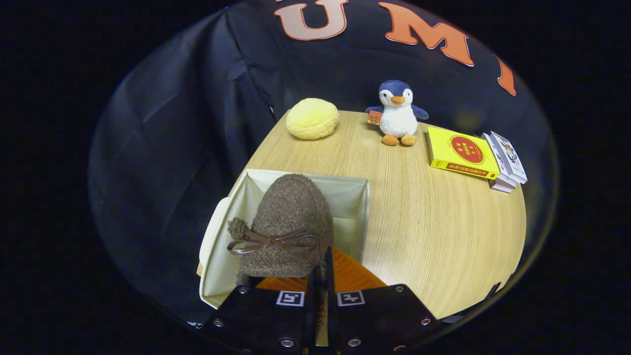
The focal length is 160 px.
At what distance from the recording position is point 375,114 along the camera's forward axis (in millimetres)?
428

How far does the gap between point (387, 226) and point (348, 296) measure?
294 mm

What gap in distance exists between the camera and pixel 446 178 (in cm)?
35.9

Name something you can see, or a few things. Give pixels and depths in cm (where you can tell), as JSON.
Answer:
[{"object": "yellow book", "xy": [461, 153]}, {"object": "open cream storage box", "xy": [352, 195], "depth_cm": 24.2}, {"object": "yellow round cushion", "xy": [312, 118], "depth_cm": 41.8}, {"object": "plush penguin", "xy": [398, 114], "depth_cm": 38.5}, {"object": "brown fuzzy shoe", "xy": [288, 222], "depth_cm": 13.8}, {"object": "wooden table", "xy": [434, 231], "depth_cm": 29.3}]

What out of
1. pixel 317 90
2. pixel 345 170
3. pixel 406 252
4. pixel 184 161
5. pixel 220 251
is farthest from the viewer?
pixel 317 90

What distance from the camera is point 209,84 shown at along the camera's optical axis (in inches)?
18.67

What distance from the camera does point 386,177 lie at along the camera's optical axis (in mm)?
394

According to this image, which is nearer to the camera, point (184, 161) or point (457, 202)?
point (457, 202)

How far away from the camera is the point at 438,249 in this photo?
0.267m

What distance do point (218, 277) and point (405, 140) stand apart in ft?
1.895

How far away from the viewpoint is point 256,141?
3.062 ft

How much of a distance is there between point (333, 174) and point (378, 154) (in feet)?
0.489

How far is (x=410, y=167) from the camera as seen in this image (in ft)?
1.307

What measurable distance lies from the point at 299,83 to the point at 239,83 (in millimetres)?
312

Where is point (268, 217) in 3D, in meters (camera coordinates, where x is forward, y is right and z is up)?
(0.142, -0.049, -0.035)

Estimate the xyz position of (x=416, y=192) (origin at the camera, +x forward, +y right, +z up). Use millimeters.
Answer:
(356, 240, -24)

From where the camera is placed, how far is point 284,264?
0.332 ft
